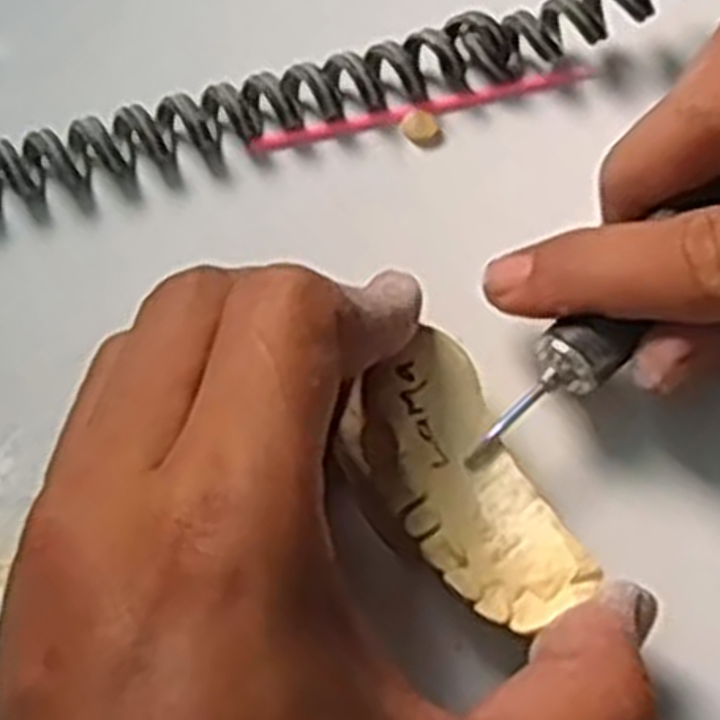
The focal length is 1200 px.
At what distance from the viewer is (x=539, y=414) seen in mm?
281

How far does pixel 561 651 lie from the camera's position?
0.744 ft

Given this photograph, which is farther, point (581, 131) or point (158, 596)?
point (581, 131)

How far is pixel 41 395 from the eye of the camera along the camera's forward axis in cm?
27.2

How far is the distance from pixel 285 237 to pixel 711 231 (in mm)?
101

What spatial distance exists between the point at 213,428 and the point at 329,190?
0.12 meters

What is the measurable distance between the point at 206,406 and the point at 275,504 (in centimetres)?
2.2

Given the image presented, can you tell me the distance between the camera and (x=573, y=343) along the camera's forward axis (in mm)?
265

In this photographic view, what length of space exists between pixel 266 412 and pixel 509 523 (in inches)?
2.98

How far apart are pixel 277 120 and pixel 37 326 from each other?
0.08 m

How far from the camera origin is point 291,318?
0.694ft

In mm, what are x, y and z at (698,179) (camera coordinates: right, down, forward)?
(71, -39, 263)

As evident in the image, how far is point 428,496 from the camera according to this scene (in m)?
0.25

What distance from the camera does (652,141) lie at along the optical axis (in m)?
0.26

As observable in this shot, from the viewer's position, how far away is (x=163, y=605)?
7.23 inches

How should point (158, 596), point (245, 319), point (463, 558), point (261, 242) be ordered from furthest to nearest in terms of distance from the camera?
point (261, 242), point (463, 558), point (245, 319), point (158, 596)

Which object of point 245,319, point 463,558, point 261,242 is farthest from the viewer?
point 261,242

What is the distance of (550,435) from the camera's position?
0.28m

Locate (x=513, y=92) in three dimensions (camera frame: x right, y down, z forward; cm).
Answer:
(4.0, -7.1, 31.8)

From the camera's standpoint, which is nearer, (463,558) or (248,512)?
(248,512)

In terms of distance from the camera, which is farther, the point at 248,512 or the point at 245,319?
the point at 245,319

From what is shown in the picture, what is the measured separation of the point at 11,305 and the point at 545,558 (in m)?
0.13

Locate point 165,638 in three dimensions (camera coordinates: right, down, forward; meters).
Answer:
(-0.030, 0.041, 0.183)
